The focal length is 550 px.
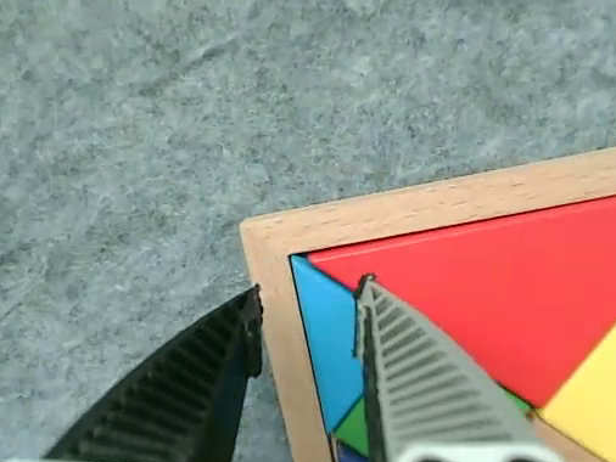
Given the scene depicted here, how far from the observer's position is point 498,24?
0.127m

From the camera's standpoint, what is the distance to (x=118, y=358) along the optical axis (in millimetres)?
149

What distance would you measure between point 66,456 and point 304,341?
2.64 inches

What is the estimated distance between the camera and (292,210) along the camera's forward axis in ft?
0.434

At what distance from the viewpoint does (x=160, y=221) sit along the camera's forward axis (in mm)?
141

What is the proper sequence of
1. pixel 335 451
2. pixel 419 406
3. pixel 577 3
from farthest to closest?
pixel 335 451, pixel 577 3, pixel 419 406

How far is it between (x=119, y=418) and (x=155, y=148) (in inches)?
2.78

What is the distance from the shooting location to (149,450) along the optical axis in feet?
0.271

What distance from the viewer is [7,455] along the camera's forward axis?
157 millimetres

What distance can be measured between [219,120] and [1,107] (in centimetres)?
5.6

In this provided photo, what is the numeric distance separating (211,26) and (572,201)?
9.3 centimetres

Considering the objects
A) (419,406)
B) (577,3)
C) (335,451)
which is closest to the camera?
(419,406)

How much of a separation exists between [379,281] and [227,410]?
4.8 centimetres

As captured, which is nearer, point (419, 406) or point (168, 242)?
point (419, 406)

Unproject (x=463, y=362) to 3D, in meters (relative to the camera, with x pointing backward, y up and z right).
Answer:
(-0.099, -0.023, 0.028)

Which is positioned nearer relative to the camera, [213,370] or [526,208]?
[213,370]

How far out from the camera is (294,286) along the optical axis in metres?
0.134

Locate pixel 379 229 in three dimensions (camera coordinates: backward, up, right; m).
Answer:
(-0.129, 0.000, 0.017)

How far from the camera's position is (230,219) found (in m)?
0.140

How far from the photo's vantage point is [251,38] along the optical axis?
130mm

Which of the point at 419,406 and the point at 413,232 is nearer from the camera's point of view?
the point at 419,406

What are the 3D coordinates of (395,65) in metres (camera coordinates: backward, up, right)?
(-0.130, 0.039, 0.021)
